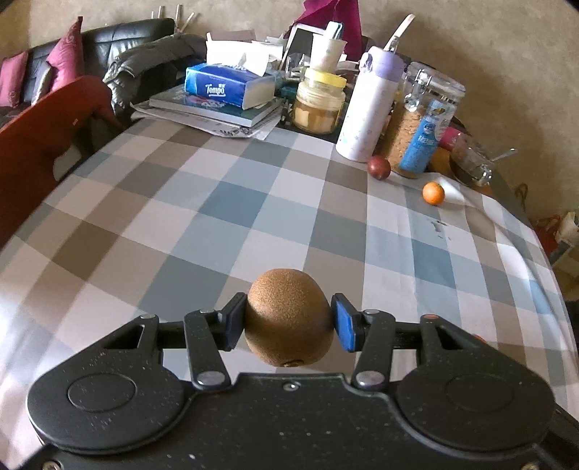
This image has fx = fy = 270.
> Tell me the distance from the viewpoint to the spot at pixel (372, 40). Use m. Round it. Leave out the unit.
1.09
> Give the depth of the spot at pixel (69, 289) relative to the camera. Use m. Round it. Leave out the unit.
0.19
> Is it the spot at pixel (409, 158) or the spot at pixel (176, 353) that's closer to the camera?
spot at pixel (176, 353)
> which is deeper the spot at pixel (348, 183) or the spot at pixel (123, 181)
spot at pixel (348, 183)
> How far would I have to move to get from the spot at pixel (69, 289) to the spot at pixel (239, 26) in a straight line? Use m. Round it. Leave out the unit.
1.57
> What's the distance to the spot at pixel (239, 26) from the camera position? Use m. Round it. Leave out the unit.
1.16
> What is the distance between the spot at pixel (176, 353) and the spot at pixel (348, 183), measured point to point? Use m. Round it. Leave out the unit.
0.31
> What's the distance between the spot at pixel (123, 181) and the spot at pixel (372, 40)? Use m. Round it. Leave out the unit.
1.39
